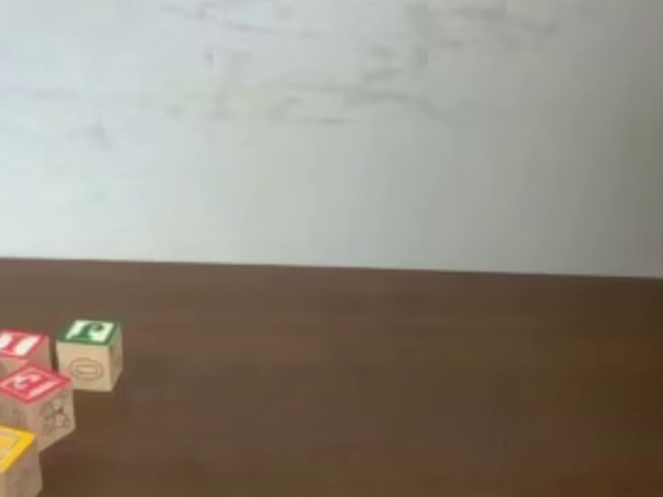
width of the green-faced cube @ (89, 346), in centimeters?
3.5
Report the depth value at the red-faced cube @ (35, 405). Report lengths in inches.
15.5
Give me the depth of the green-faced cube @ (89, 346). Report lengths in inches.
17.4
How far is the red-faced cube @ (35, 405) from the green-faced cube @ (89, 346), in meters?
0.060
